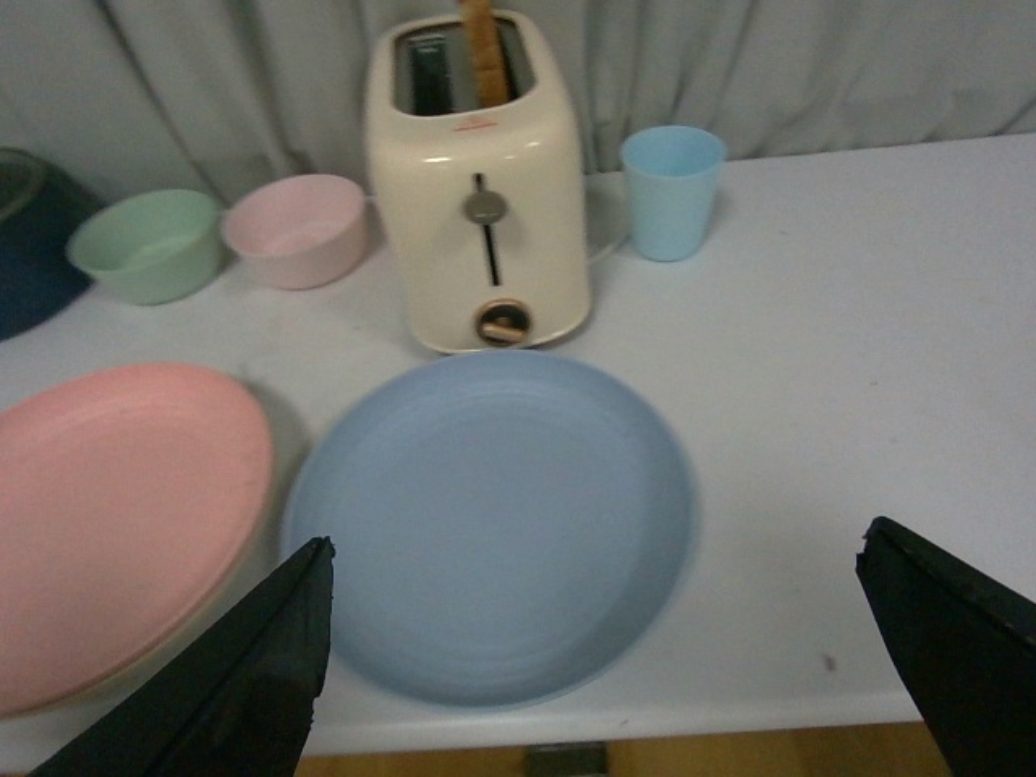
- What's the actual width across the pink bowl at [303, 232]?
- 11.6 cm
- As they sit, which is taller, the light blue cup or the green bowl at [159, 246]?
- The light blue cup
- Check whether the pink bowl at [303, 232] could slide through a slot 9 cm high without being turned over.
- Yes
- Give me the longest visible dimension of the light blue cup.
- 10.1 cm
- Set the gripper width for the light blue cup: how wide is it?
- 6.3 cm
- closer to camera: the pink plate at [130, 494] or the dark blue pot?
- The pink plate
